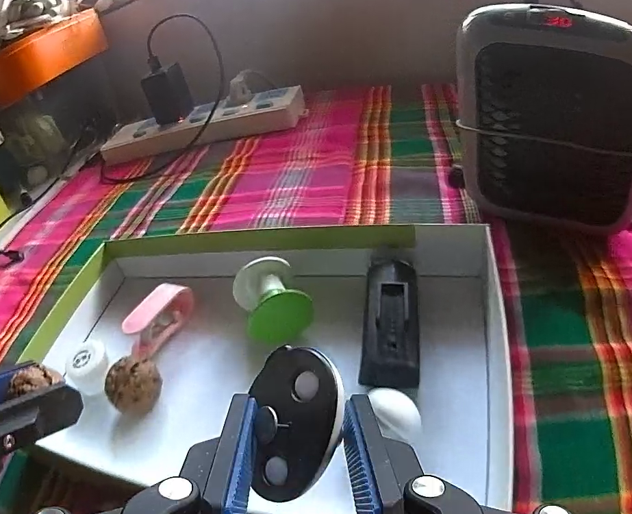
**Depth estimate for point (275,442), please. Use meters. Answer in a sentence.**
The camera's distance to point (275,442) comes out to 0.109 metres.

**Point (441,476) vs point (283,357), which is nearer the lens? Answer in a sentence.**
Of point (441,476) and point (283,357), the lower depth value goes to point (283,357).

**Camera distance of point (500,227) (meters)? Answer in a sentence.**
Point (500,227) has a depth from the camera of 0.247 metres.

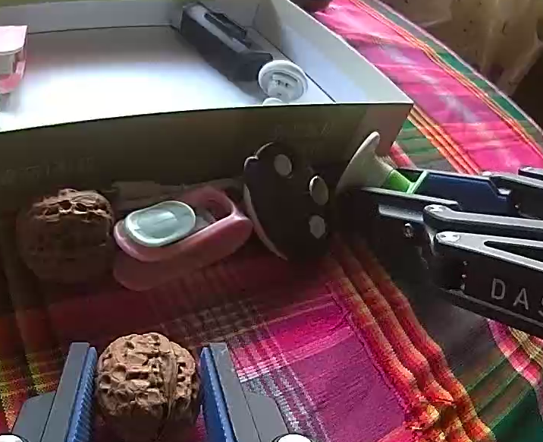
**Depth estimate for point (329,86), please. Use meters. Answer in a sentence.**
The camera's distance to point (329,86) comes out to 0.271 metres.

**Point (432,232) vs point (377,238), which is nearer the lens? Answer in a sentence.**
Of point (432,232) and point (377,238), the lower depth value goes to point (432,232).

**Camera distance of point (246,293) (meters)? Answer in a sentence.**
Point (246,293) has a depth from the camera of 0.157 metres.

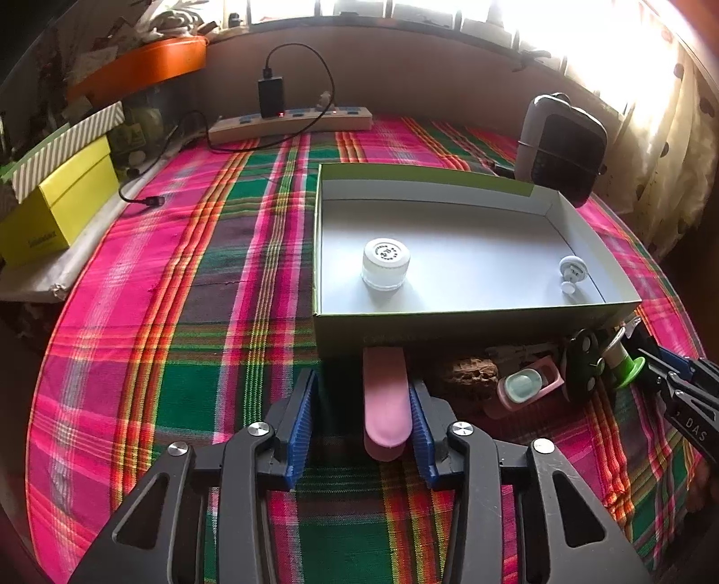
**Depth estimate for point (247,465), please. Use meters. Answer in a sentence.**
The camera's distance to point (247,465) comes out to 0.062 metres.

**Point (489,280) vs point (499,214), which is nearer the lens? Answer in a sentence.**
Of point (489,280) and point (499,214), the lower depth value goes to point (489,280).

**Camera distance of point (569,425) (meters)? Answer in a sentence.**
Point (569,425) has a depth from the camera of 0.113 metres.

